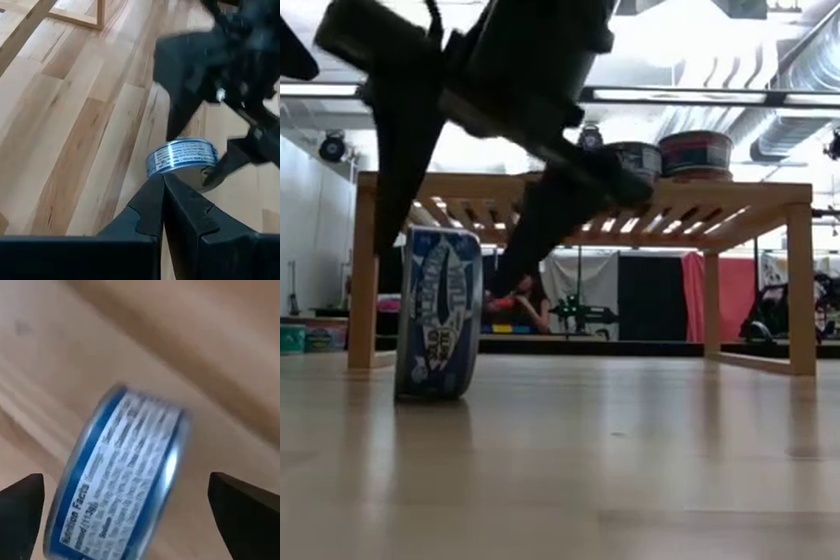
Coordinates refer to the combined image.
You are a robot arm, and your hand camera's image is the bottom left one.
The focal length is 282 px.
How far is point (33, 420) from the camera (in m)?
0.190
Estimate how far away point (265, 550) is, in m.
0.074
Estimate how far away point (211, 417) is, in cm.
16.5
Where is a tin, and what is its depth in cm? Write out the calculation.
Pixel: (119, 484)
Edges: (67, 465), (164, 504)
Apparent span = √((164 − 67)² + (504 − 465)²) = 105 px
True span ≈ 3.6 cm
Distance = focal length × true span ÷ apparent span = 282 × 3.6 ÷ 105 = 9.7 cm
